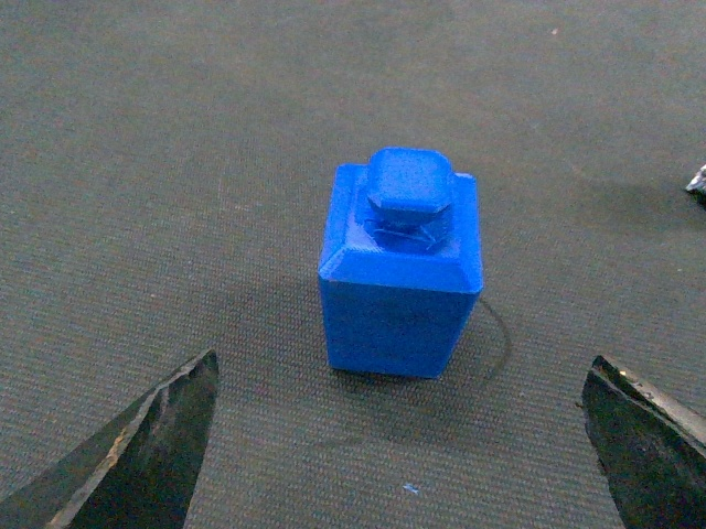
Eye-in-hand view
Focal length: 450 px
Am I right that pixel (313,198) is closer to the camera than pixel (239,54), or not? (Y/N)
Y.

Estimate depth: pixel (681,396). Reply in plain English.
Maybe 18.2 centimetres.

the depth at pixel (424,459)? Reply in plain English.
Pixel (424,459) sits about 16.5 centimetres away.

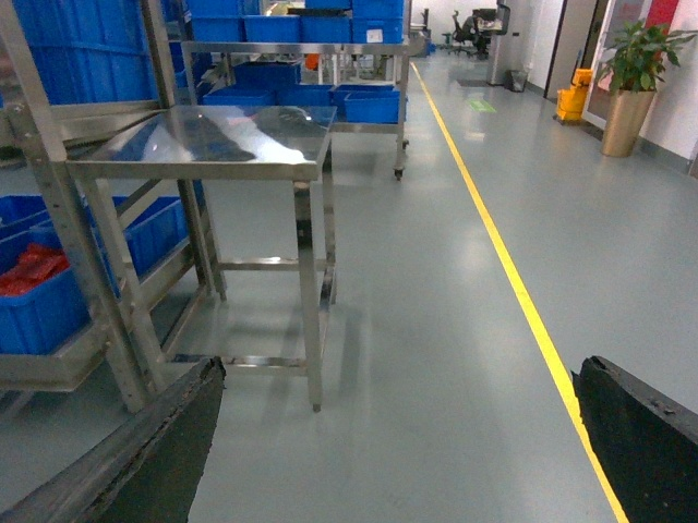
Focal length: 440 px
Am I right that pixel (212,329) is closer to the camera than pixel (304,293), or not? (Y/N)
N.

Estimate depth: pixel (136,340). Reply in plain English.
Maybe 120.2 centimetres.

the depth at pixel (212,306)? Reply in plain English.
Pixel (212,306) sits about 181.9 centimetres away.

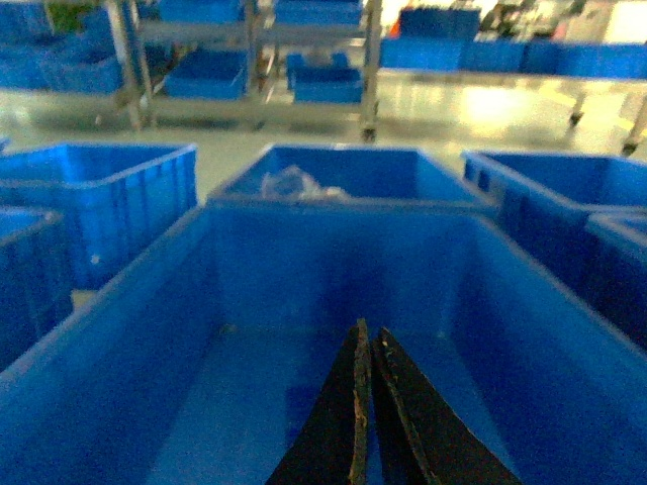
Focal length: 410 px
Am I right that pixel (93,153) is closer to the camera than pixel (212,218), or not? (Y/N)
N.

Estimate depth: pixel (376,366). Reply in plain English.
Maybe 8.4 centimetres.

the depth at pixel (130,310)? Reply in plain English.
Pixel (130,310) sits about 28.3 centimetres away.

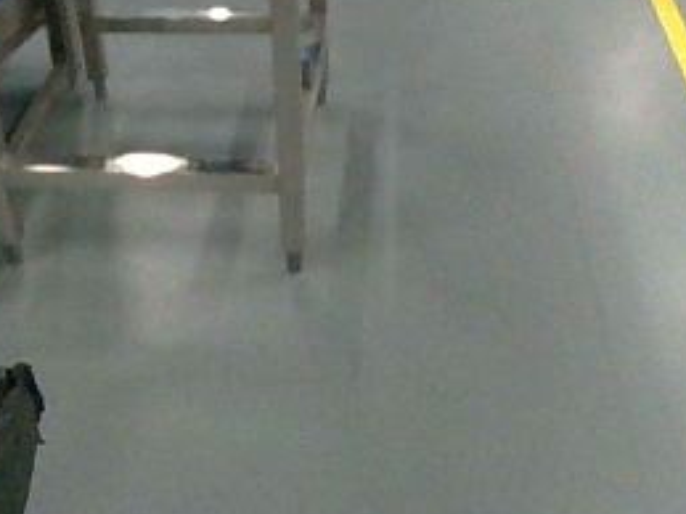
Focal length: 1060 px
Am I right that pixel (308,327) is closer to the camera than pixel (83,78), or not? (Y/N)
Y.

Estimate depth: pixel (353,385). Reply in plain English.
Maybe 152.3 centimetres.

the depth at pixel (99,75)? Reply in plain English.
Pixel (99,75) sits about 219.7 centimetres away.

